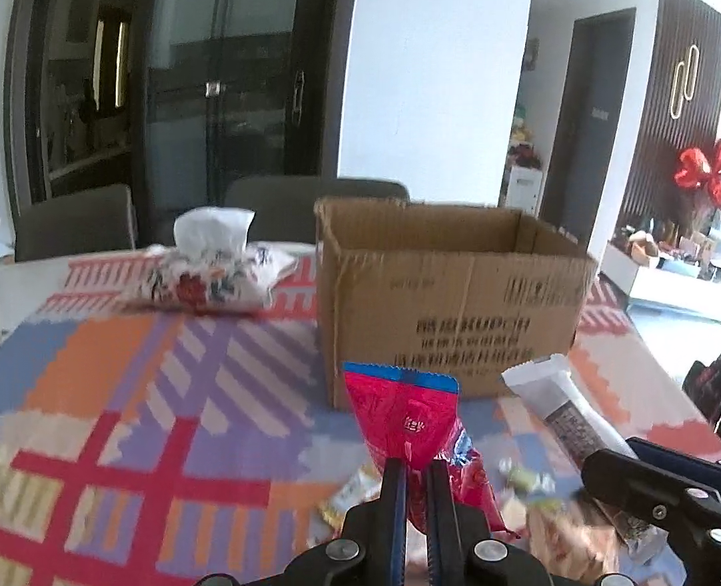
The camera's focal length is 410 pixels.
greater camera distance (point (315, 122), point (709, 466)): Point (315, 122)
camera-to-point (603, 329) distance: 51.4 cm
which farther point (369, 75) vs point (630, 433): Point (369, 75)
farther of point (470, 173) and point (419, 581): Point (470, 173)
straight-line distance point (470, 173) to point (709, 466): 144.3 cm
point (603, 329) / point (630, 433) distance: 22.5 cm
